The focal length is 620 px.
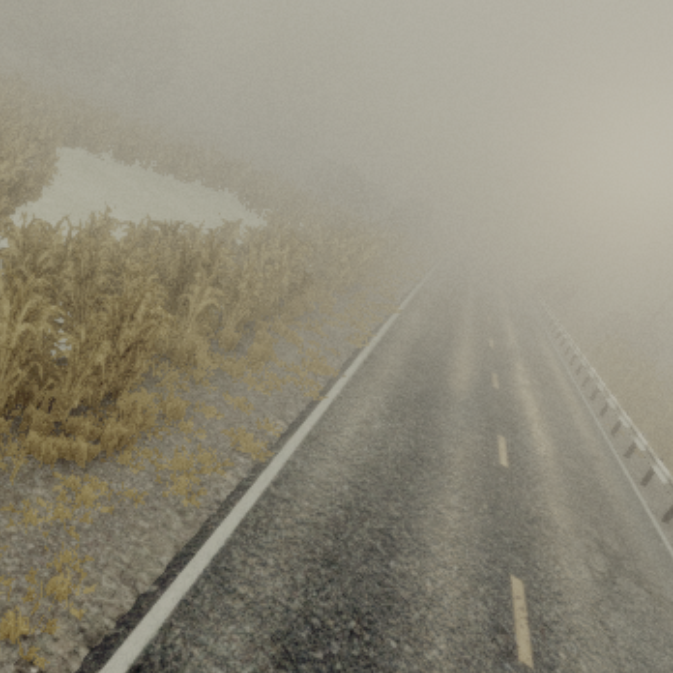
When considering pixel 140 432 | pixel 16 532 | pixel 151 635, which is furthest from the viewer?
pixel 140 432

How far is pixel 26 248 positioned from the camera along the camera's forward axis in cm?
953

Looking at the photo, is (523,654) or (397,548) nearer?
(523,654)

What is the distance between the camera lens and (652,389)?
2626 cm

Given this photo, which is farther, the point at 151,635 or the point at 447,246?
the point at 447,246

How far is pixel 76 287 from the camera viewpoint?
362 inches

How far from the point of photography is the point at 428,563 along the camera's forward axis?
8.63m

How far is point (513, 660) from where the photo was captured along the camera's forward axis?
7.68 meters

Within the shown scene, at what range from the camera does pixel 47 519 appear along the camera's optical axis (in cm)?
622

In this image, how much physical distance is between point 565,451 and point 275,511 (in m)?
10.5

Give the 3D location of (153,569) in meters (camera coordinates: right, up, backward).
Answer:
(-1.90, -2.37, -6.38)

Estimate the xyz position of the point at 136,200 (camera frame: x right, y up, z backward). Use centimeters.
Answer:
(-854, 581, -2498)

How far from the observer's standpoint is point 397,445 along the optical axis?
11.8 meters

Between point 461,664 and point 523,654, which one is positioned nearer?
point 461,664

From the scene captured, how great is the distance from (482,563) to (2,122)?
17.7 meters

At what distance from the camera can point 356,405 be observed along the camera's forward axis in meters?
12.8

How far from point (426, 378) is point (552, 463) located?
3490mm

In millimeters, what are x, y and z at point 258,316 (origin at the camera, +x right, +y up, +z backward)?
(-1947, 528, -14800)

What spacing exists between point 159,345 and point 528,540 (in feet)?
22.7

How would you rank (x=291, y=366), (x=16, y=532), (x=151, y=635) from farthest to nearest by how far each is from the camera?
(x=291, y=366)
(x=16, y=532)
(x=151, y=635)

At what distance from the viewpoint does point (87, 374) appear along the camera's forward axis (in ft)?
26.6

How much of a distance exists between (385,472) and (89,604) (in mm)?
5740
